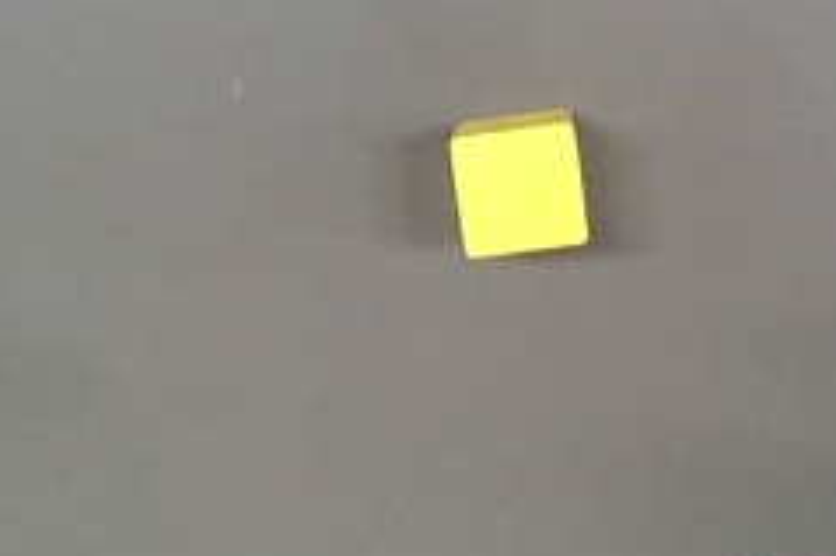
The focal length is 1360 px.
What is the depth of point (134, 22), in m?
0.59
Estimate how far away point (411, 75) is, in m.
0.59
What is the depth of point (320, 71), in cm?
59.1
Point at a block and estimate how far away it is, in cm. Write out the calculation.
Position in the image: (519, 183)
Edge pixels: (448, 191), (587, 178)
Size in pixels = √((587 - 448)² + (191 - 178)²) = 140 px
Real size ≈ 5.5 cm
Depth = focal length × real size / size in pixels = 1360 × 5.5 / 140 = 53.4 cm
